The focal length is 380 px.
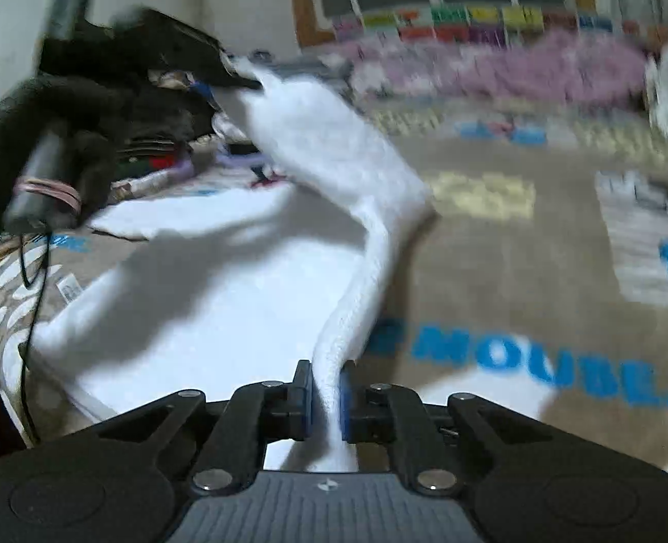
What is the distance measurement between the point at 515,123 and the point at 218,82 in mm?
712

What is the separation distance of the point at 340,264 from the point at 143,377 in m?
0.159

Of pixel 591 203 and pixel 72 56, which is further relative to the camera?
pixel 591 203

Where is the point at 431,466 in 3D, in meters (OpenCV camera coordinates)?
(0.017, 0.034, 0.060)

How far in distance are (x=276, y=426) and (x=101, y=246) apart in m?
0.434

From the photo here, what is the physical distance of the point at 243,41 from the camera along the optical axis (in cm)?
196.6

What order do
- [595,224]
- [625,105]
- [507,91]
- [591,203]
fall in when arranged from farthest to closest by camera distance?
[507,91] → [625,105] → [591,203] → [595,224]

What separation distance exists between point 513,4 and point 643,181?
4.559 ft

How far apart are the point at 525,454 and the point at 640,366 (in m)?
0.171

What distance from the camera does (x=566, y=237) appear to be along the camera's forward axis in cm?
28.8

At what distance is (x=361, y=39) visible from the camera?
157.0cm

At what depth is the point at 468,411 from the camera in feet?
0.267

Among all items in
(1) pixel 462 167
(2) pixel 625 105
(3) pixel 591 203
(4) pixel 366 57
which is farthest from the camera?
(4) pixel 366 57

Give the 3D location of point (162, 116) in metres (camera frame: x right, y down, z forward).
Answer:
(-0.134, -0.122, 0.261)

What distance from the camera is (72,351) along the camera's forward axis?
236 millimetres

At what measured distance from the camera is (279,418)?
92mm

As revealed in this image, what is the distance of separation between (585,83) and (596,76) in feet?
0.176

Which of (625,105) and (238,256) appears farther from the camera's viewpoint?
(625,105)

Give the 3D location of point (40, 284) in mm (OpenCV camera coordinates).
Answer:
(-344, 13, 352)

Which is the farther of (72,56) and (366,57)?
(366,57)

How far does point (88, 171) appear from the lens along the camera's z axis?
18.7 cm

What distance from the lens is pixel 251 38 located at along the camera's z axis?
1.934 metres

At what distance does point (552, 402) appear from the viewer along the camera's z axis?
15.7cm
